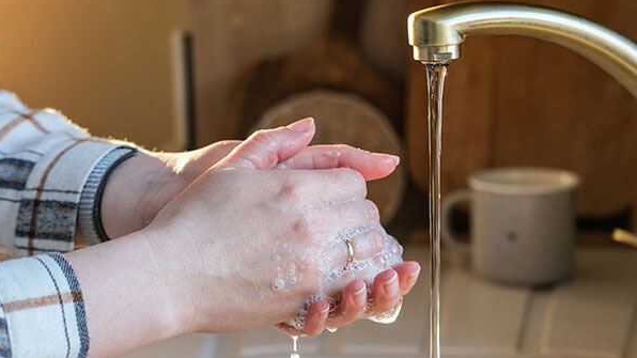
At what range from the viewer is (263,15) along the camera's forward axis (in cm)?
129

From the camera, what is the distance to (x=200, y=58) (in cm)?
131

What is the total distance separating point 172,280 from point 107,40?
4.06ft

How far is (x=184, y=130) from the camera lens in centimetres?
146

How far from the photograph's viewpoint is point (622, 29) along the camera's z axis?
1.20 m

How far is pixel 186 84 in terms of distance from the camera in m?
1.44

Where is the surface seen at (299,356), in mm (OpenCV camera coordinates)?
(-17, 165, 1019)

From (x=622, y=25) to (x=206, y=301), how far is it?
2.53ft

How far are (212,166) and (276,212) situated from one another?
118 mm

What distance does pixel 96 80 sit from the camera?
5.76 feet

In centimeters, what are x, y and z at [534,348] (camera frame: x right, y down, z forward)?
(20, 16, 101)

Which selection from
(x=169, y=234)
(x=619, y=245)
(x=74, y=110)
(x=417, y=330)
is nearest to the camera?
(x=169, y=234)

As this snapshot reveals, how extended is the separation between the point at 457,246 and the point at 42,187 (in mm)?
570

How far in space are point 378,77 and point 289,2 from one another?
0.14m

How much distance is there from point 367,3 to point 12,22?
2.33 ft

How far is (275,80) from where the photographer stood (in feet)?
4.20

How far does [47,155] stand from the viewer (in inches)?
29.9

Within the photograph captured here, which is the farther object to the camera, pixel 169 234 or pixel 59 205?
pixel 59 205

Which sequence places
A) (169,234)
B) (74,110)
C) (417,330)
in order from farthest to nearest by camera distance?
(74,110) → (417,330) → (169,234)

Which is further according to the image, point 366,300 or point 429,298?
point 429,298

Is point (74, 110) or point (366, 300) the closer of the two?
point (366, 300)

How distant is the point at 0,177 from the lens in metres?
0.75

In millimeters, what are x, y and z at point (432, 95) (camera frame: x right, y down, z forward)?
(72, -52, 690)
